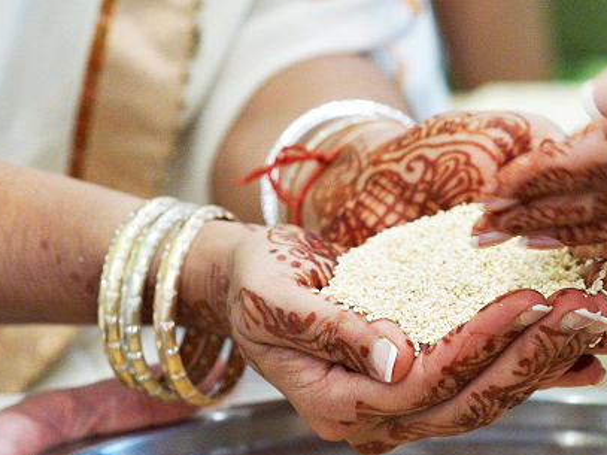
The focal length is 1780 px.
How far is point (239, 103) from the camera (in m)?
0.83
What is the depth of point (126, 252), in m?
0.65
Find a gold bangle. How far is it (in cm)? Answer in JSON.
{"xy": [202, 343], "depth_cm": 66.4}
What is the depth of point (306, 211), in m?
0.74
